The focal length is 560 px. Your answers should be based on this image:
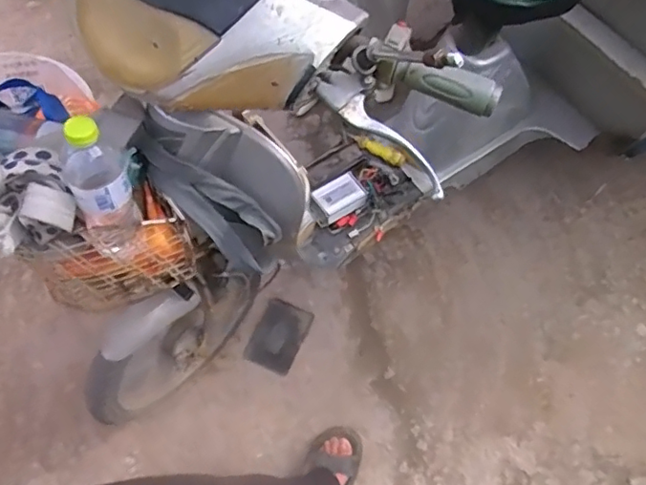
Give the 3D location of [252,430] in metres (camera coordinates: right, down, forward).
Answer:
(-0.170, 0.454, 1.343)

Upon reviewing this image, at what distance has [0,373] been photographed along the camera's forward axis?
56.65 inches

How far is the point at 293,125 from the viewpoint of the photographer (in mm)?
1648

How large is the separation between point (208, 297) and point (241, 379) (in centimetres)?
45.3

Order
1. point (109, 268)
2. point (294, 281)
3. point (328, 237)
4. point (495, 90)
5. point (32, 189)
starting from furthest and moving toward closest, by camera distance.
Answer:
point (294, 281) → point (328, 237) → point (109, 268) → point (32, 189) → point (495, 90)

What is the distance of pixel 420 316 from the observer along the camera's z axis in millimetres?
1425

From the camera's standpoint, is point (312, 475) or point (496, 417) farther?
point (496, 417)

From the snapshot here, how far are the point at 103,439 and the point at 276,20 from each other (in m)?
1.191

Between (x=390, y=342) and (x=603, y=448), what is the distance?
55.9 centimetres

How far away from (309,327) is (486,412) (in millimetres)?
480

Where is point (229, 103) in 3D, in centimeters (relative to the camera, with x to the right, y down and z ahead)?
(-8.8, -13.1, 52.5)

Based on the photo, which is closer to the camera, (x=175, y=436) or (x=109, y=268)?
(x=109, y=268)

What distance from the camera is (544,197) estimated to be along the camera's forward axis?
1.539 metres

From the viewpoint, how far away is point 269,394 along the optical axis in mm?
1376

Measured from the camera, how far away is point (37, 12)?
6.237 feet

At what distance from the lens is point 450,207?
5.013 ft

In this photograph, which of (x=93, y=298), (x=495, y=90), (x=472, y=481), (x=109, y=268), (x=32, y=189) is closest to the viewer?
(x=495, y=90)

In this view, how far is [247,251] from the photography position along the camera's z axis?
0.780 m

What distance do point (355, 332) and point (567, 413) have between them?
0.549 meters

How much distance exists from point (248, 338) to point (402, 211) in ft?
1.758

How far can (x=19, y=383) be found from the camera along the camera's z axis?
1420 millimetres

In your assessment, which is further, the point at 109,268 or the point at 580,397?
the point at 580,397

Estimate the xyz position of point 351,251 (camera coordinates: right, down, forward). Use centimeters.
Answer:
(5.9, 1.9, 115.4)
